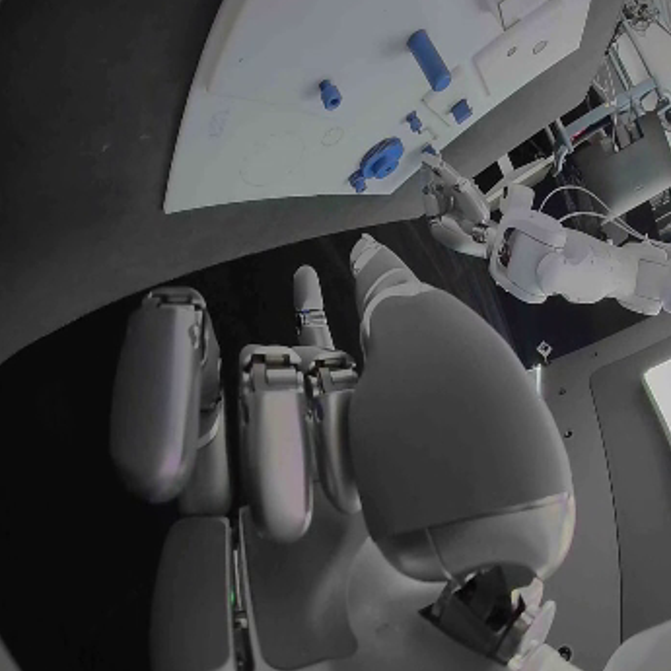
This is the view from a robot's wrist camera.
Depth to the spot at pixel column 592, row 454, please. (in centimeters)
101.8 centimeters.
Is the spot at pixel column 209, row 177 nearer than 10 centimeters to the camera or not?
No.
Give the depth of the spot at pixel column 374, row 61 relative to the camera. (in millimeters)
141 millimeters.
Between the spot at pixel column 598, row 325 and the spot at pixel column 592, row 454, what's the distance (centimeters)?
139.1 centimeters.
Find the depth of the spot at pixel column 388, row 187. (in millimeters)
422 millimeters.
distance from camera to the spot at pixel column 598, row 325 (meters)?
1.708 meters.
